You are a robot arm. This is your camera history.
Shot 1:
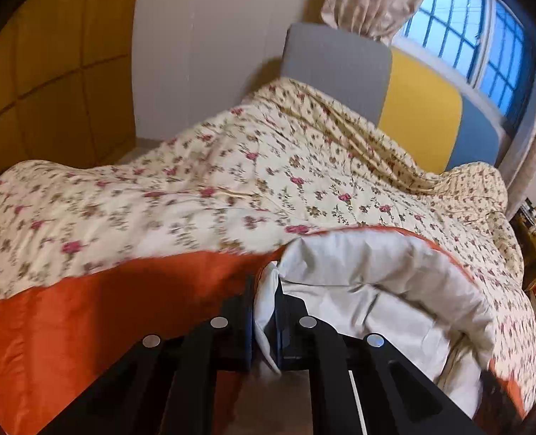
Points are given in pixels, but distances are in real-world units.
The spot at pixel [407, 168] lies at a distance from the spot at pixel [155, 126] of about 1377 millimeters.
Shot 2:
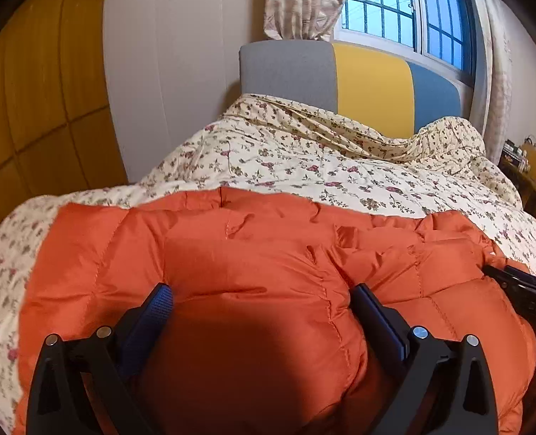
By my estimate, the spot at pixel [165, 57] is 872 millimeters from the camera.
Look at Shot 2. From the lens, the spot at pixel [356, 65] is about 674 millimeters away.
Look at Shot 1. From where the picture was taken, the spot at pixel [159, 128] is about 1193 millimeters away.
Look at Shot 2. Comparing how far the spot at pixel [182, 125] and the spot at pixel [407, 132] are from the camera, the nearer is the spot at pixel [407, 132].
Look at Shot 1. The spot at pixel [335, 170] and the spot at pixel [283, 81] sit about 376 millimeters from each other.
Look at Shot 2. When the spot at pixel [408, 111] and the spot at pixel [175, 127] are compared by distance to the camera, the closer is the spot at pixel [408, 111].
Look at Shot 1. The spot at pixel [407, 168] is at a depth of 631 millimeters.
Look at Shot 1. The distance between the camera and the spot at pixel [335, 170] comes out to 492 millimeters.
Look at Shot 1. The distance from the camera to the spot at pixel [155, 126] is 1183 millimeters.
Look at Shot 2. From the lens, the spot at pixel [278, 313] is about 88 millimeters away.
